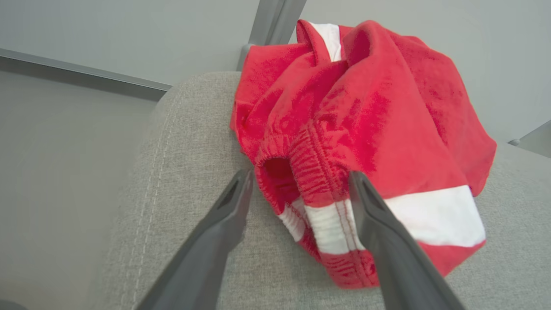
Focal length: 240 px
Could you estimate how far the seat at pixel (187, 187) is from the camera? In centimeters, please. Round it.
16 centimeters
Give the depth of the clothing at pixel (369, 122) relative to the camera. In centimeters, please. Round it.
13 centimeters
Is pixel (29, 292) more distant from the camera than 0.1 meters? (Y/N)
Y
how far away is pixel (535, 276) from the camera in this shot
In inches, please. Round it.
7 inches
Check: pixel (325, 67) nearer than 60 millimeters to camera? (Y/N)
N
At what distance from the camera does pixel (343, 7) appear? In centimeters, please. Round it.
44 centimeters
